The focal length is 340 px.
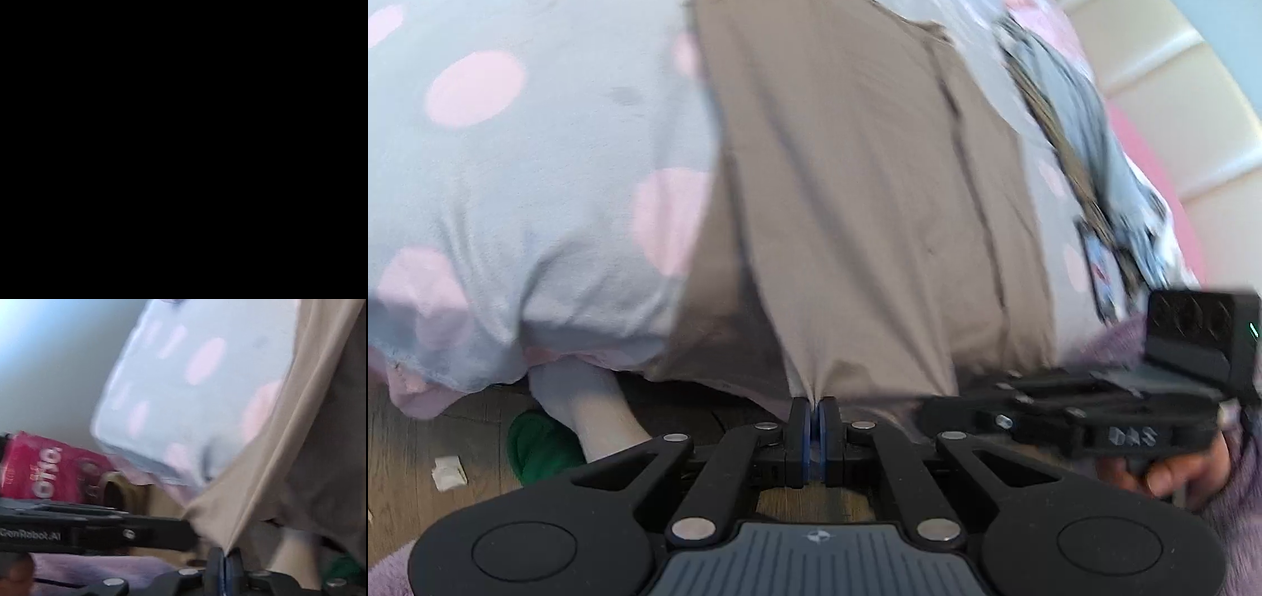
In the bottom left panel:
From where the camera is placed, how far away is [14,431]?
5.455 feet

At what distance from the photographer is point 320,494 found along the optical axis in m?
0.215

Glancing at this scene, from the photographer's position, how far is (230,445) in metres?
0.321

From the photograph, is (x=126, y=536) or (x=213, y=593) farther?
(x=126, y=536)

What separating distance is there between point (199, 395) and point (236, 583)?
33.8 centimetres

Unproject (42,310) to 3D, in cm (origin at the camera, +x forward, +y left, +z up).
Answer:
(159.7, 75.3, 72.2)

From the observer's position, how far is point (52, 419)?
1713 millimetres

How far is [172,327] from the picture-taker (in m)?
0.636

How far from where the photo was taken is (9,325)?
1554 mm

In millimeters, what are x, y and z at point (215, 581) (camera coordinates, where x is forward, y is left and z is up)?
(95, -9, -40)

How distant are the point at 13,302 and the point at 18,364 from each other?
0.339 m

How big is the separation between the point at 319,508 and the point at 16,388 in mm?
1752

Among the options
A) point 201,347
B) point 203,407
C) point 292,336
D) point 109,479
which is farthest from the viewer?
point 109,479

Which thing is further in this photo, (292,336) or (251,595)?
(292,336)

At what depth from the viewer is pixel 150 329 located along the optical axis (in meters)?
0.776

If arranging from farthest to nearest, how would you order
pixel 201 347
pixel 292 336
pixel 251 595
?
pixel 201 347 > pixel 292 336 > pixel 251 595

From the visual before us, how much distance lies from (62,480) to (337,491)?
1.318 meters

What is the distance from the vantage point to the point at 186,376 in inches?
18.65

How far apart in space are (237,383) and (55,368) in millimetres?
1548

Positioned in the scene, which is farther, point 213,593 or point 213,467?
point 213,467

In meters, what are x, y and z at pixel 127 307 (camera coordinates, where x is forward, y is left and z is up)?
(1.733, 0.315, 0.760)

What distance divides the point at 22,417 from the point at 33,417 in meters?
0.059

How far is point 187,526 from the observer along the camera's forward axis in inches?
7.98
